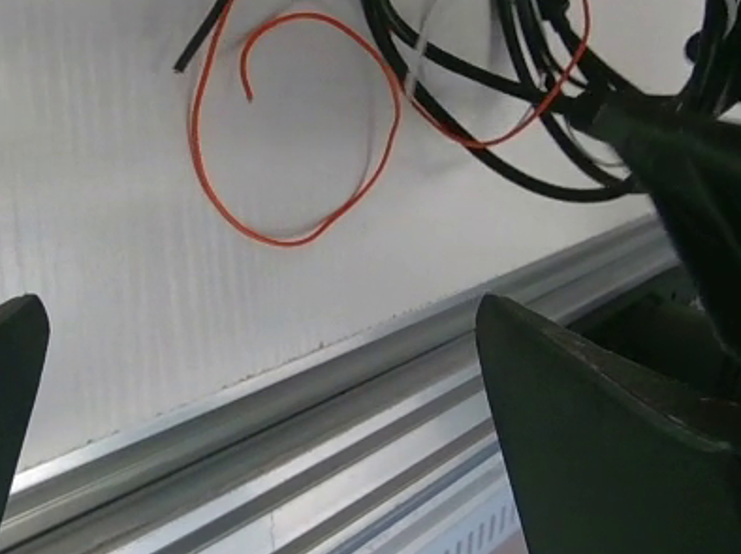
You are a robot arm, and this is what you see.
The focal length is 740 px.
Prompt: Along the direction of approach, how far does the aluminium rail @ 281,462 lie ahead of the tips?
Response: 0.030 meters

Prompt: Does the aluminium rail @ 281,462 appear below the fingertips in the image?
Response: yes

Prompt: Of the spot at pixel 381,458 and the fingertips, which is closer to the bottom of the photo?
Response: the spot at pixel 381,458

